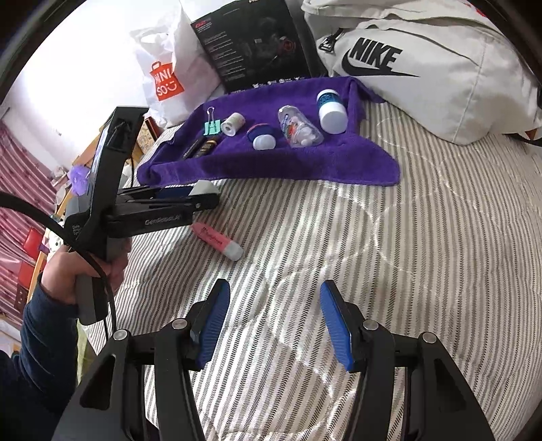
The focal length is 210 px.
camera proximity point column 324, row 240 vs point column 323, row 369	point column 323, row 369
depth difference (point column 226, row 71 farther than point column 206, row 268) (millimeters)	157
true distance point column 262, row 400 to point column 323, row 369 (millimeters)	56
